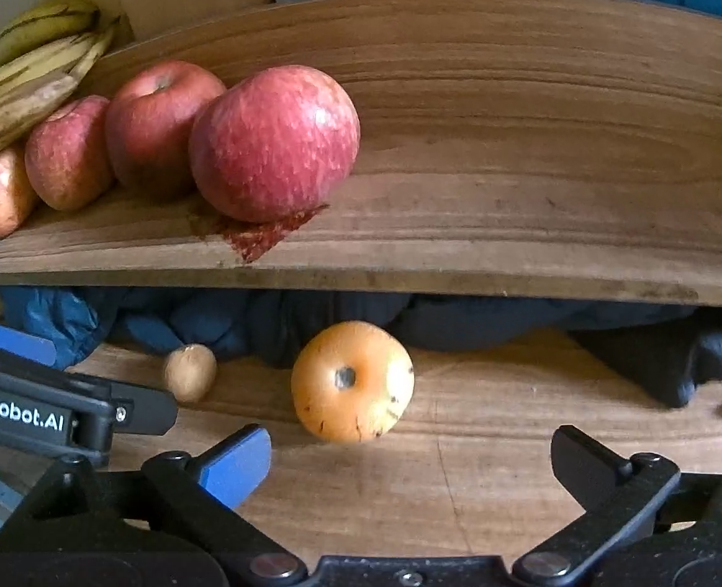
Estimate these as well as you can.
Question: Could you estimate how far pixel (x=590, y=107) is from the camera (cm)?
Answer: about 19.2 cm

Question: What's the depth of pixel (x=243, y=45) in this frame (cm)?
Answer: about 20.8 cm

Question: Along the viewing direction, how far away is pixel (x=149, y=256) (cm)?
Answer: about 19.1 cm

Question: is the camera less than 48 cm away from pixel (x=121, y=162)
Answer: yes

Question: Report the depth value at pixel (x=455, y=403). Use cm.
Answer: about 19.2 cm

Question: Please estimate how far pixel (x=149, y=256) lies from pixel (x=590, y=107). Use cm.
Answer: about 21.5 cm

